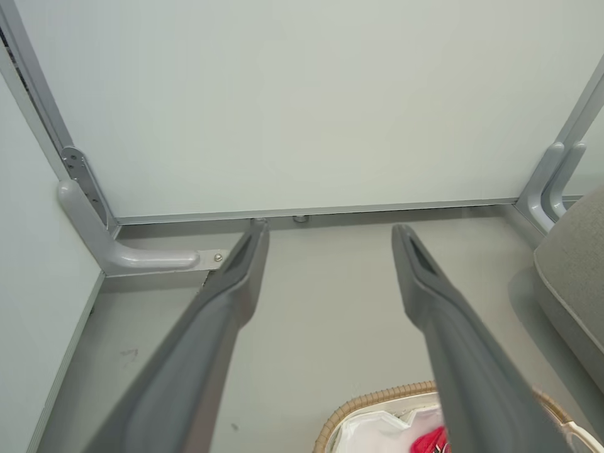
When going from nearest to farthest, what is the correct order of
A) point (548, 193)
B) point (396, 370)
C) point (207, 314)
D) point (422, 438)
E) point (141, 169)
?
point (207, 314) < point (422, 438) < point (396, 370) < point (141, 169) < point (548, 193)

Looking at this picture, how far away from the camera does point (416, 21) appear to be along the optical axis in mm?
436

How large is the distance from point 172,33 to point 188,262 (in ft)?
1.16

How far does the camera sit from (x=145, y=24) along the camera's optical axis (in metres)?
0.40

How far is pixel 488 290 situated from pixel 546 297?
11.9 cm

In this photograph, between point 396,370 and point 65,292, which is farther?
point 396,370

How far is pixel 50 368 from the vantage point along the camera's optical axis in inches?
15.25

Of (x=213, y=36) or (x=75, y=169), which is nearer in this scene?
(x=213, y=36)

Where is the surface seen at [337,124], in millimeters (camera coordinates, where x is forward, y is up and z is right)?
(536, 183, 64)

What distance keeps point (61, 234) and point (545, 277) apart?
2.455 ft

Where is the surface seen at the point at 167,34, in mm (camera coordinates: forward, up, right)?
(414, 264, -184)

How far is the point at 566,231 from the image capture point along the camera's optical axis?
45.9 centimetres

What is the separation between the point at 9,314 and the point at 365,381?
1.531ft

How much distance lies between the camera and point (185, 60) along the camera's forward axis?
0.44 meters

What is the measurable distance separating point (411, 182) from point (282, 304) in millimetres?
372

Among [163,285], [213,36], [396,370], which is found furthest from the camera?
[163,285]

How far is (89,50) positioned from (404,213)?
0.70 metres

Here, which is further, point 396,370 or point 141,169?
point 141,169

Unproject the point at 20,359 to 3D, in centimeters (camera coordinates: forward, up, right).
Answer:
(34.1, -14.7, -30.9)

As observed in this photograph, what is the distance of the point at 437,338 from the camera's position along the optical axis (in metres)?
0.07

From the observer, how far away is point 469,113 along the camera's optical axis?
0.55 metres

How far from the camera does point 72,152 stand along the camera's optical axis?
509 mm

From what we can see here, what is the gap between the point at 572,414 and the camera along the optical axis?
44.2 centimetres
